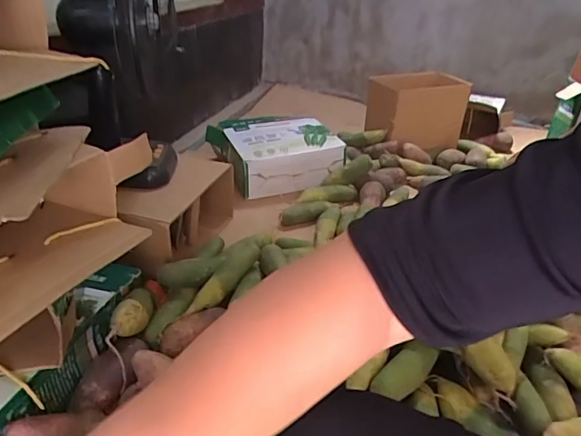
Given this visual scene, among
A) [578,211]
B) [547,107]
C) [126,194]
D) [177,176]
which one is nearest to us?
[578,211]

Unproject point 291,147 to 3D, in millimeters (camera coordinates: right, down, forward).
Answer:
(4, -235, 1533)

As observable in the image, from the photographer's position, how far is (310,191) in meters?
1.509

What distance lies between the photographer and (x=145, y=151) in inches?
32.35

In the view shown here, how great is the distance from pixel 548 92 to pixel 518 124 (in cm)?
23.4

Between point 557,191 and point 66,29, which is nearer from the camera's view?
point 557,191

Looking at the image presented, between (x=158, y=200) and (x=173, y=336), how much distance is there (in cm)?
43.1

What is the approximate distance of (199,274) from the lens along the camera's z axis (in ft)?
3.294

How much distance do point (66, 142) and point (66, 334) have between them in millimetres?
312

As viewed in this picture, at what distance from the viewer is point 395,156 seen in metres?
1.676

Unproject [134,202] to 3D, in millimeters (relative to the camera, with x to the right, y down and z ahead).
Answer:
(-395, -39, 1170)

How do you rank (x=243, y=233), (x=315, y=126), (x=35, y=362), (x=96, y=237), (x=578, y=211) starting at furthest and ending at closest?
1. (x=315, y=126)
2. (x=243, y=233)
3. (x=96, y=237)
4. (x=35, y=362)
5. (x=578, y=211)

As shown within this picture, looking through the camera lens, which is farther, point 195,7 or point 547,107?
point 547,107

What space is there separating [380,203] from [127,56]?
2.743ft

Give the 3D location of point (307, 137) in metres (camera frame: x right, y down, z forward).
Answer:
(0.060, -0.277, 1.585)

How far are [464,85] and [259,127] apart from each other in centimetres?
89.3

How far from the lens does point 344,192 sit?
1.512 m

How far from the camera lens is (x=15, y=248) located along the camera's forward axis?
715 mm

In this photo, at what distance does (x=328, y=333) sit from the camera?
23.7 centimetres

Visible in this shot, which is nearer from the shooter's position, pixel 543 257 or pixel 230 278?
pixel 543 257

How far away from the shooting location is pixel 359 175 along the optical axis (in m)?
1.551

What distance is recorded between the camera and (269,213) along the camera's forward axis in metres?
1.493
